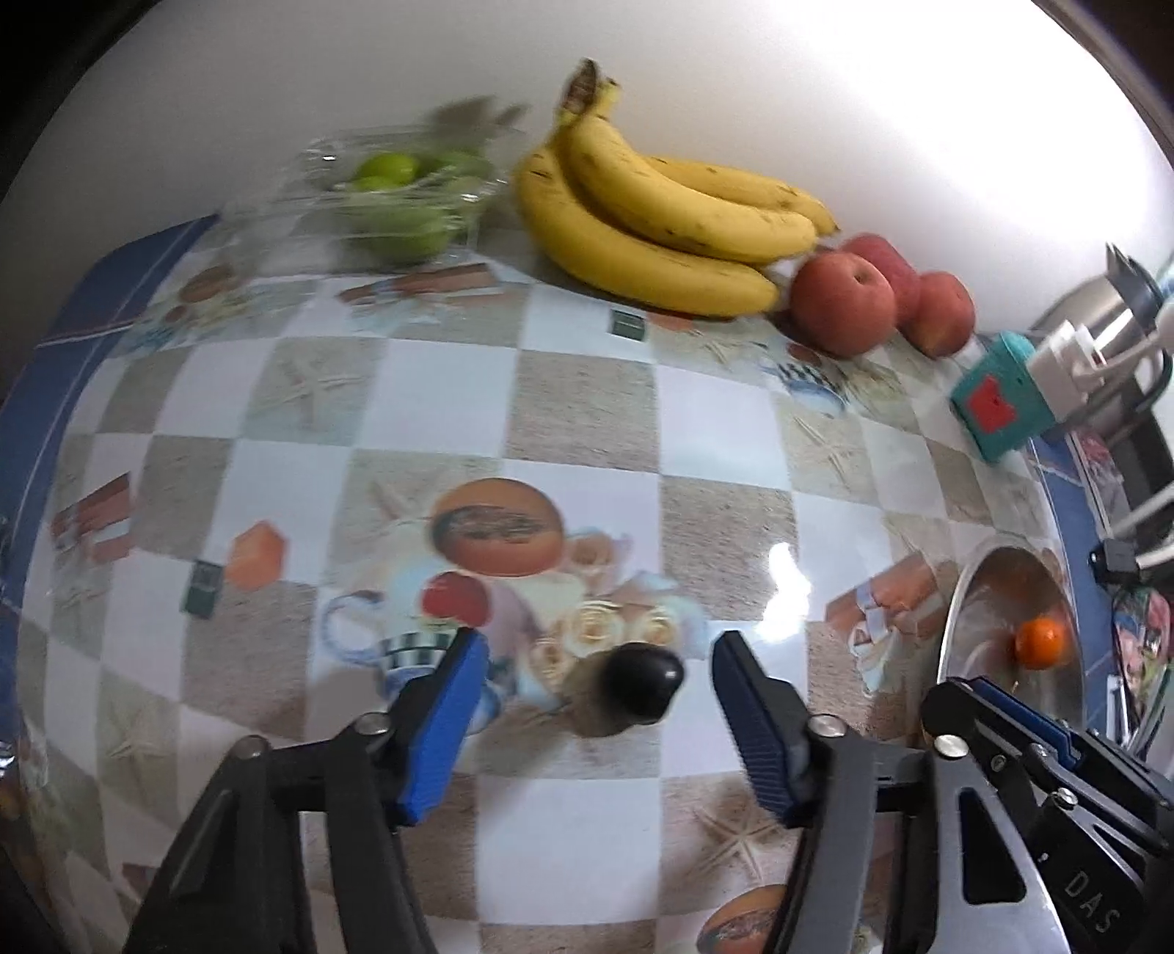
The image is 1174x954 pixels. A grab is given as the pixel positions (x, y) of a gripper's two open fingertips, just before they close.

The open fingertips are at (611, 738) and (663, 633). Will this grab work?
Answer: Yes

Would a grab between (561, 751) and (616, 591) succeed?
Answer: No

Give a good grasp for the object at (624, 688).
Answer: [[624, 616], [640, 752]]

